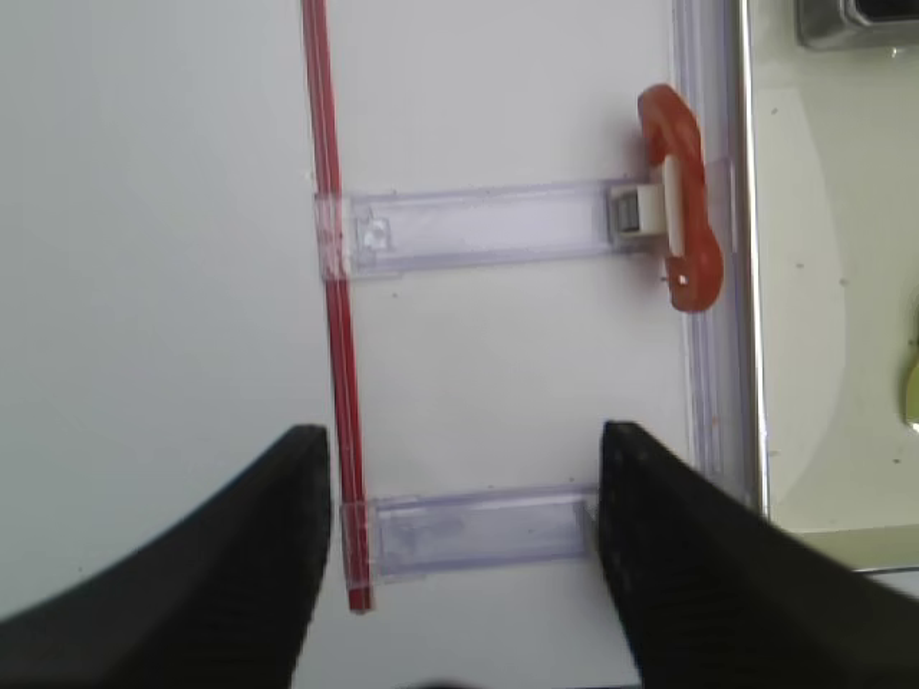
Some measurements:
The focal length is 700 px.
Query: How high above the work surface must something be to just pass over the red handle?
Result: ~0.057 meters
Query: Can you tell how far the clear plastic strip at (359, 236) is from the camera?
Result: ~0.320 meters
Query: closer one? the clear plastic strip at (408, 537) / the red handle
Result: the red handle
